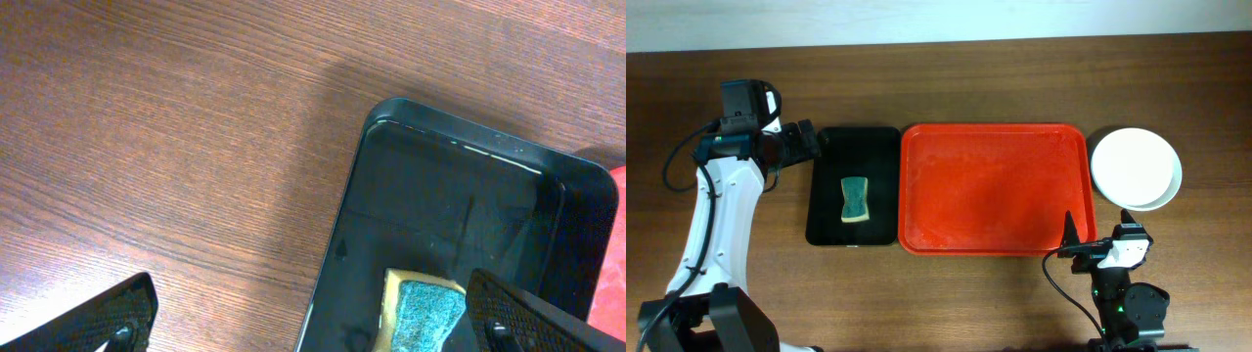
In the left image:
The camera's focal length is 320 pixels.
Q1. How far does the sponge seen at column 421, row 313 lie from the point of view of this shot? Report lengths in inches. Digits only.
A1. 9

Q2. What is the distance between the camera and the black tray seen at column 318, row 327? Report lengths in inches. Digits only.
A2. 10

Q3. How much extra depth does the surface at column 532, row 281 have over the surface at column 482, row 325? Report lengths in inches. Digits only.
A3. 7

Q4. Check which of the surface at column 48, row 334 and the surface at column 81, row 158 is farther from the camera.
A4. surface at column 81, row 158

